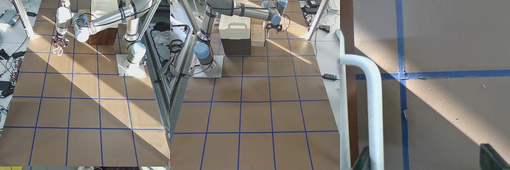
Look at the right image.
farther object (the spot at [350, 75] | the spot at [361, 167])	the spot at [350, 75]
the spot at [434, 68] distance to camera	10 inches
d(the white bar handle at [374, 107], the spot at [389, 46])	7 inches
